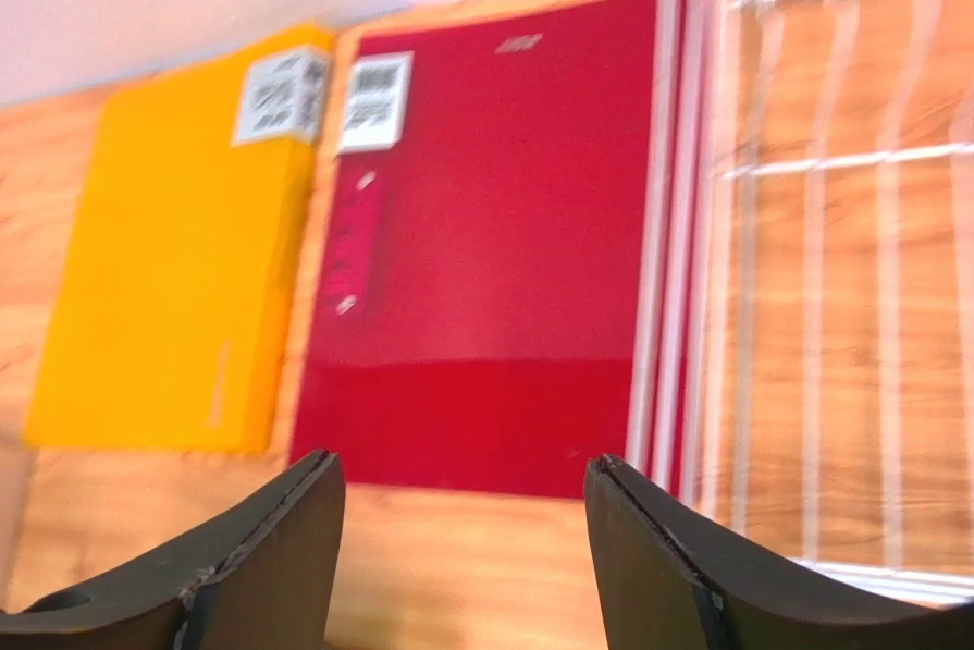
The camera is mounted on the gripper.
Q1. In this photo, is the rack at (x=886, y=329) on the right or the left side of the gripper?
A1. right

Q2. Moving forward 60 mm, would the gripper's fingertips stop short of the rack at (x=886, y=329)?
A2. yes

